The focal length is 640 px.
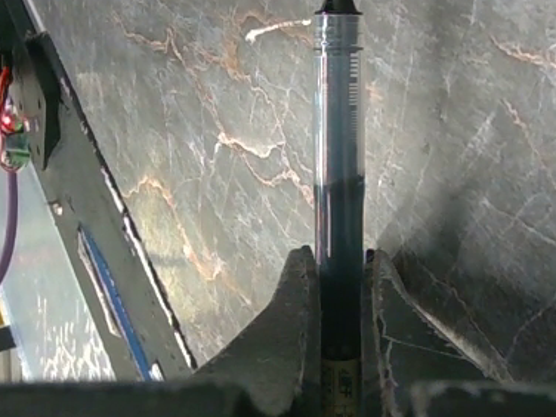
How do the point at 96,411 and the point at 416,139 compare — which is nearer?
the point at 96,411

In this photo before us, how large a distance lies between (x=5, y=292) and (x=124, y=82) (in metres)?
0.56

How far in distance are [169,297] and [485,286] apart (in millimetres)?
191

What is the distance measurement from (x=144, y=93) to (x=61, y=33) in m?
0.12

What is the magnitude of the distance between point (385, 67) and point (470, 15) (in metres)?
0.03

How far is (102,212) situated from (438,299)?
25.3 centimetres

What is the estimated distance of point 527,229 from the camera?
112 millimetres

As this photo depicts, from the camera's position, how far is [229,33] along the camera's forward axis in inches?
7.62

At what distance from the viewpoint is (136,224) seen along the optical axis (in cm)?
31.1

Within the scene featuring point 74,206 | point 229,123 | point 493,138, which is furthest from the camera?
point 74,206

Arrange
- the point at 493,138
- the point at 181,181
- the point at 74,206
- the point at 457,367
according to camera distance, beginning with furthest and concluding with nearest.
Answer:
the point at 74,206 → the point at 181,181 → the point at 493,138 → the point at 457,367

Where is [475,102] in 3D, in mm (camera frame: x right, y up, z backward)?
(37, 20, -116)

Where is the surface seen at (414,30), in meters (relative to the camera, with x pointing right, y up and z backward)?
(0.028, 0.036, -0.126)

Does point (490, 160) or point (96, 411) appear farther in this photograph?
point (490, 160)

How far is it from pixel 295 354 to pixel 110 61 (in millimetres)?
237

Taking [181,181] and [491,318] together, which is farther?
[181,181]

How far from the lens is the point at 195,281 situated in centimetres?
26.1

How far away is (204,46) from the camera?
21.0 centimetres

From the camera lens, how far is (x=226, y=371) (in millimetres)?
82

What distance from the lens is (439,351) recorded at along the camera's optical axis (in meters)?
0.09

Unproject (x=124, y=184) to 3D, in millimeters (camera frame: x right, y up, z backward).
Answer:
(-71, 12, -314)

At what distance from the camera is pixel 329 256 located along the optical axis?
4.84 inches

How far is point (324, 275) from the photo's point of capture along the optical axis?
12.4cm
